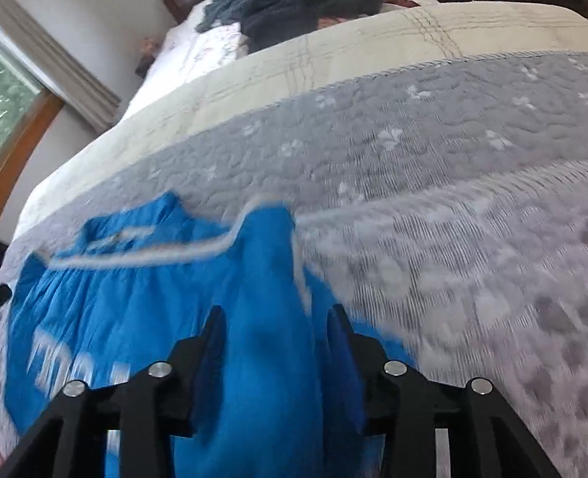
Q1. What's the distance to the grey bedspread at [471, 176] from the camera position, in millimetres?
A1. 179 millimetres, roughly.

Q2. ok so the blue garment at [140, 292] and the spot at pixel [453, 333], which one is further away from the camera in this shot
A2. It would be the blue garment at [140, 292].

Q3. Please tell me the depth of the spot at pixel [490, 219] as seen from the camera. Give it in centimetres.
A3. 16.2 centimetres, roughly.

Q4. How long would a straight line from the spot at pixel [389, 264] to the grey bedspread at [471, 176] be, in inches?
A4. Roughly 3.4 inches in a straight line.

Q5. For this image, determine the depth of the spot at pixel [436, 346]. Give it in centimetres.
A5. About 14.6 centimetres from the camera.

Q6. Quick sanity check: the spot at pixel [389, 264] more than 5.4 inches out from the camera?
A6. Yes.

